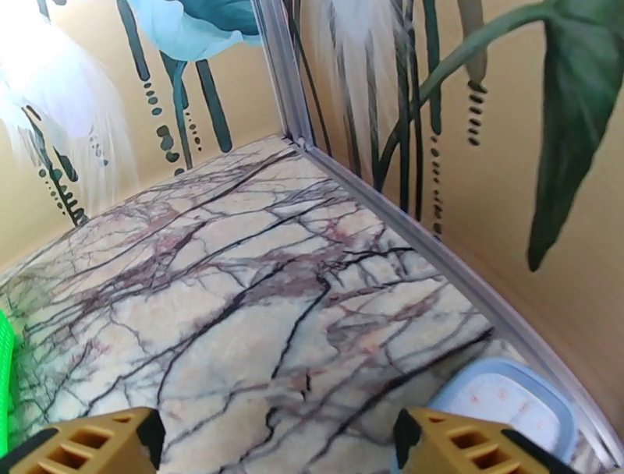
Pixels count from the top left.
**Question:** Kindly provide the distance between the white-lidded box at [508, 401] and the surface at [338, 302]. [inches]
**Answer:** 5.6 inches

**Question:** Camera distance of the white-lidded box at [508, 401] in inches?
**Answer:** 5.3 inches

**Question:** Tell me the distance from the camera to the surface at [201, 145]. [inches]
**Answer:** 19.1 inches

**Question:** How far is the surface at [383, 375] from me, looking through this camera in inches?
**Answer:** 7.2 inches

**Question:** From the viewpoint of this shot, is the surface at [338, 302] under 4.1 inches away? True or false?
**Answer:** false

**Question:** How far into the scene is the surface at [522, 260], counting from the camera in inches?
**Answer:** 7.8 inches

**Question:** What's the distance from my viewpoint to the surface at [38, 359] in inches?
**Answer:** 9.7 inches

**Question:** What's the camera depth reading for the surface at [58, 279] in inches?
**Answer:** 13.3 inches

